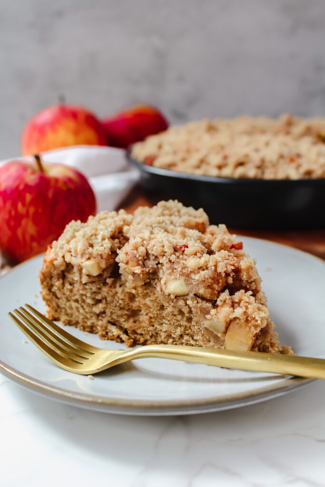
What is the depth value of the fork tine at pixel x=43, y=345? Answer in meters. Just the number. 0.357
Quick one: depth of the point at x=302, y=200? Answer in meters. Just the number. 0.503
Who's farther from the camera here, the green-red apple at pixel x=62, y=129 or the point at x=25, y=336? green-red apple at pixel x=62, y=129
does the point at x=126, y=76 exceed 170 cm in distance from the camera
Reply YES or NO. NO
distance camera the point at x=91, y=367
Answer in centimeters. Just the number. 34.1
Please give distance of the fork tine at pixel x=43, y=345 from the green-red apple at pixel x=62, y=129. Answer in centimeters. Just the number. 36.4
